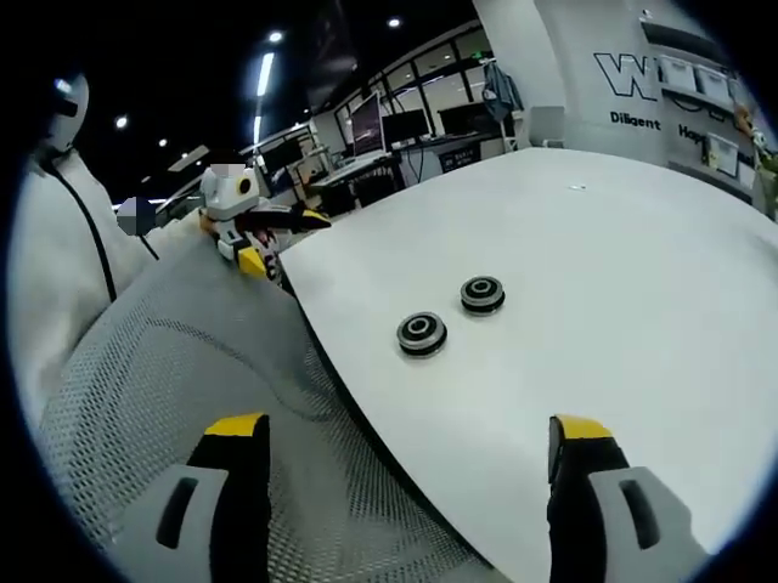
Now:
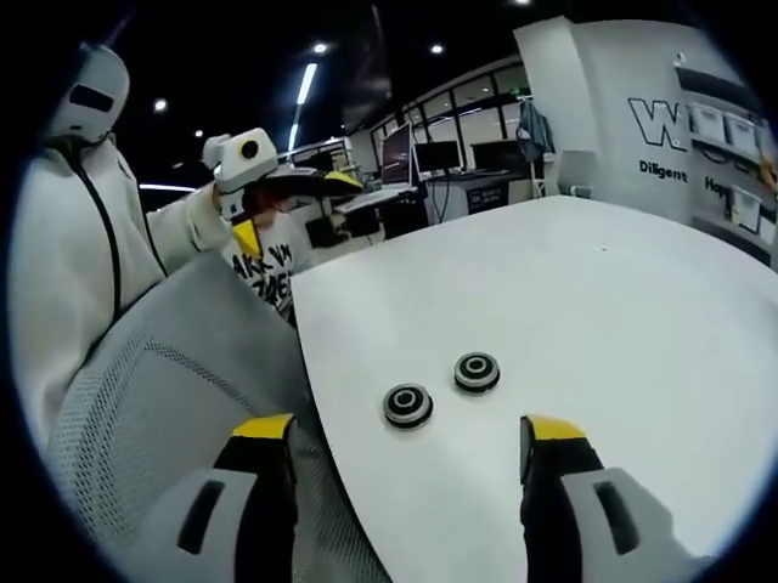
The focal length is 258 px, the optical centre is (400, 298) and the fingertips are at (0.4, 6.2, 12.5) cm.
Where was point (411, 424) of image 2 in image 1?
[427, 350]
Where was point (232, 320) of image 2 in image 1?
[231, 292]
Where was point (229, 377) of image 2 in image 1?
[234, 343]
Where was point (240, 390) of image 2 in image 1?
[248, 351]
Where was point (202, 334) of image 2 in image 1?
[203, 306]
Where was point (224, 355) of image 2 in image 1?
[228, 321]
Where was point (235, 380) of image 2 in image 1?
[240, 346]
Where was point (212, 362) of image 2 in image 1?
[216, 330]
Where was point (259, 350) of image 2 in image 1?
[261, 316]
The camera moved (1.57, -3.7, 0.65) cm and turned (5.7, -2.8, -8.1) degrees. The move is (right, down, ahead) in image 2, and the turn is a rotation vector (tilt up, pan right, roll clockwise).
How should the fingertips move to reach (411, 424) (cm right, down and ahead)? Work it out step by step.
Match in image 1: (427, 350)
Lens distortion: too large to triangulate
Depth: about 19.7 cm
Right of the camera: about 0.9 cm
Down from the camera: about 10.5 cm
Offset = (right, down, depth) - fingertips = (0.9, 10.5, 19.7) - (0.4, 6.2, 12.5) = (0.5, 4.3, 7.2) cm
Between the fingers? no
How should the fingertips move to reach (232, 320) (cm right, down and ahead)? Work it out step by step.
Match in image 1: (231, 292)
Lens distortion: too large to triangulate
Depth: about 25.6 cm
Right of the camera: about -19.7 cm
Down from the camera: about 2.5 cm
Offset = (right, down, depth) - fingertips = (-19.7, 2.5, 25.6) - (0.4, 6.2, 12.5) = (-20.1, -3.7, 13.1) cm
Between the fingers? no
